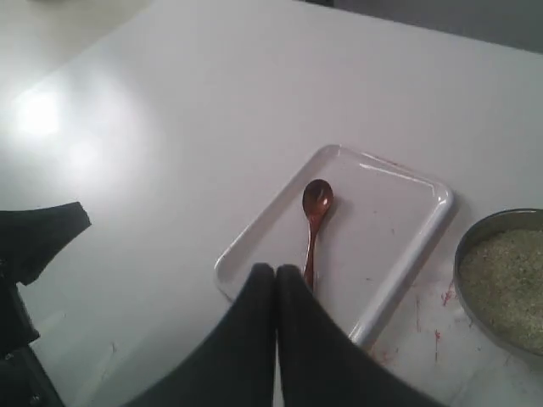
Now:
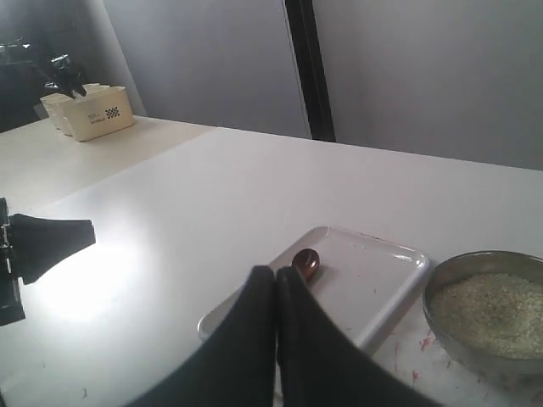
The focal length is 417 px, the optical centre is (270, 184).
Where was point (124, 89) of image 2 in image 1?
out of view
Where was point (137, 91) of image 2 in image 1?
out of view
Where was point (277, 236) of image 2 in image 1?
[283, 156]
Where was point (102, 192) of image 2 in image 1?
[76, 86]
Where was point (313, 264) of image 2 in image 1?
[325, 201]
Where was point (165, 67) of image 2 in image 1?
out of view
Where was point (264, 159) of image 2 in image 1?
[256, 39]
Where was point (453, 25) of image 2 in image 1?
out of view
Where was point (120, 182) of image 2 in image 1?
[94, 72]
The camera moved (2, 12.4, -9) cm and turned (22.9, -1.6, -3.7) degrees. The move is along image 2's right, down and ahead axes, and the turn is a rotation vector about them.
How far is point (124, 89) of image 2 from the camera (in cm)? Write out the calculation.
Same point in image 1: out of view, so can't triangulate
Depth by eye ≈ 169.9 cm
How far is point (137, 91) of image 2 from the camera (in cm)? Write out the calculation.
Same point in image 1: out of view, so can't triangulate
Depth by eye ≈ 243.7 cm
